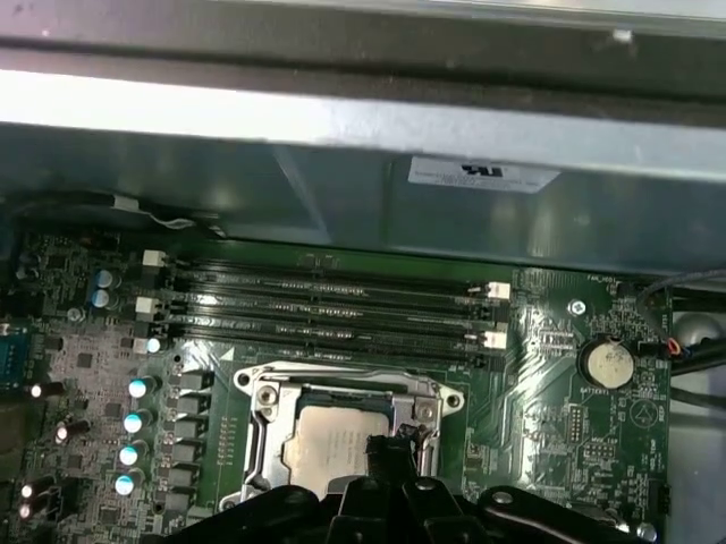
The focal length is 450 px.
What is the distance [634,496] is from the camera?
0.20 metres

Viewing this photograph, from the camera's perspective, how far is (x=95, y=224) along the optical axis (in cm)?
20.3

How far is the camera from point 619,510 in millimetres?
196

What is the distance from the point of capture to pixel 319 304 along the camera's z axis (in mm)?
205

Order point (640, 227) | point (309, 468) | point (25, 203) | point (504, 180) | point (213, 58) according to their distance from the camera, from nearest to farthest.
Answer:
point (213, 58), point (504, 180), point (640, 227), point (25, 203), point (309, 468)

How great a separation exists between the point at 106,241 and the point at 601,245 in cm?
21.3

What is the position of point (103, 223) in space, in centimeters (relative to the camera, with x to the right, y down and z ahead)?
(-11.6, -2.5, 20.1)

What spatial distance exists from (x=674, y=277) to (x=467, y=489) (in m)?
0.12

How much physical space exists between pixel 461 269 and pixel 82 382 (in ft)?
0.60

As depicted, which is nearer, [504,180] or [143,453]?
[504,180]

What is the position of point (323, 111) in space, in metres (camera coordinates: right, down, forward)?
(-0.005, -0.022, 0.058)

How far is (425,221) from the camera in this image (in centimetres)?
14.6

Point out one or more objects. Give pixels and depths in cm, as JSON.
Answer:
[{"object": "coin battery", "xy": [607, 364], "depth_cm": 19.6}, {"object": "cpu", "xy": [322, 442], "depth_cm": 19.4}]

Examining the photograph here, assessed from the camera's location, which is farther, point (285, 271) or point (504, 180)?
point (285, 271)

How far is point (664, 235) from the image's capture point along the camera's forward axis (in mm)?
136

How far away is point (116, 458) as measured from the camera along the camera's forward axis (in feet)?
0.67

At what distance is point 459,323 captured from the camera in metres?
0.20
